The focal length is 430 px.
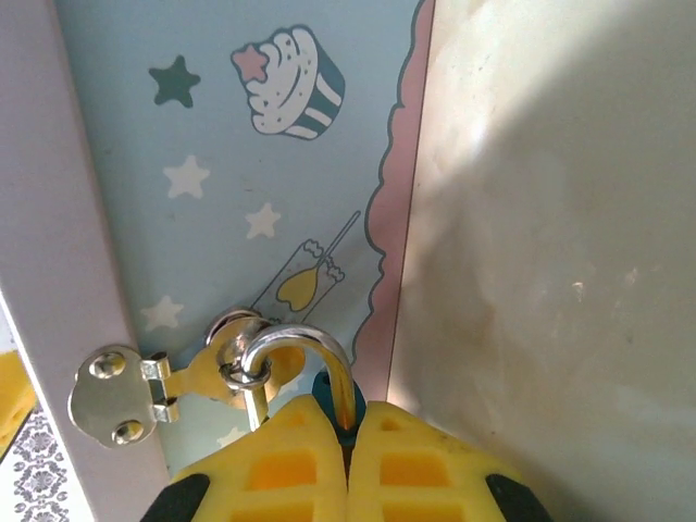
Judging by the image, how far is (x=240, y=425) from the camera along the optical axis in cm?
9.9

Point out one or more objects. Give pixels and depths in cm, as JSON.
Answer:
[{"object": "hasp", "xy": [120, 394], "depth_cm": 8.1}, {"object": "padlock", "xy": [326, 393], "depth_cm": 9.0}]

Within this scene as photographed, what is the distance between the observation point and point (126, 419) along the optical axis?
84 millimetres

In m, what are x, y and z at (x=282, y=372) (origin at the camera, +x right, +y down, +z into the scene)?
(-0.014, 0.023, 0.093)

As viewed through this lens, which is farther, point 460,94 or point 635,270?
point 460,94

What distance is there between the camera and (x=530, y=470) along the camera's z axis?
0.070 metres

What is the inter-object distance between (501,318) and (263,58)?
5.8cm

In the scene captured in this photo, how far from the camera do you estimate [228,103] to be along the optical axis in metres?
0.069

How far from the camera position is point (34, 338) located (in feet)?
0.226

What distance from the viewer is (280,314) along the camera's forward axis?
0.297ft

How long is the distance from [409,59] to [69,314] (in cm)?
7.5

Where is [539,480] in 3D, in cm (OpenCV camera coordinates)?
(3.1, 3.4, 6.8)

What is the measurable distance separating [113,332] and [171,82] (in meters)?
0.044

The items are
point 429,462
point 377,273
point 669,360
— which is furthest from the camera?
point 377,273

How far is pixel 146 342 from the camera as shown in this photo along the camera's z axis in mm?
80

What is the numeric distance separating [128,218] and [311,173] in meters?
0.032

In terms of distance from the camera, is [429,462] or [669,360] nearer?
[669,360]

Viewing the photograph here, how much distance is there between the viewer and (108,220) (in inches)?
2.68
